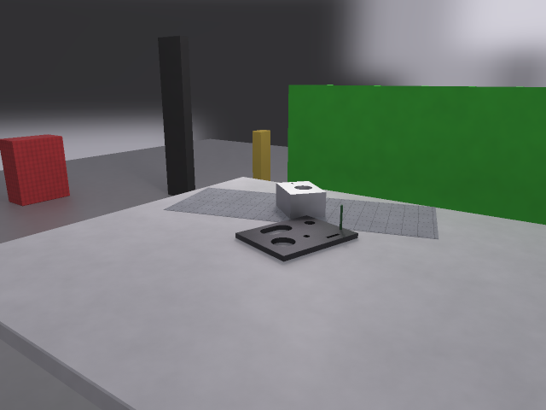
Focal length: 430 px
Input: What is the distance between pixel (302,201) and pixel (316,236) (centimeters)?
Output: 15.1 centimetres.
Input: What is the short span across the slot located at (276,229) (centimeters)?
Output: 4.0 centimetres.
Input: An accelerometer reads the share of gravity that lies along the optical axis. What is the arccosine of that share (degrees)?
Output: 74 degrees.
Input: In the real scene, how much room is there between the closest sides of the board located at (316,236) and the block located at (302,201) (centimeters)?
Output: 1.2 centimetres.
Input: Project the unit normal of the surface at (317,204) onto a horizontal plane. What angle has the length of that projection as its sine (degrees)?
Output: 90 degrees.
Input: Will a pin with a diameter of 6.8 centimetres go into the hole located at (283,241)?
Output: Nope.
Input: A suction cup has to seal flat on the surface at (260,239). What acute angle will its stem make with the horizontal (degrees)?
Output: 89 degrees.
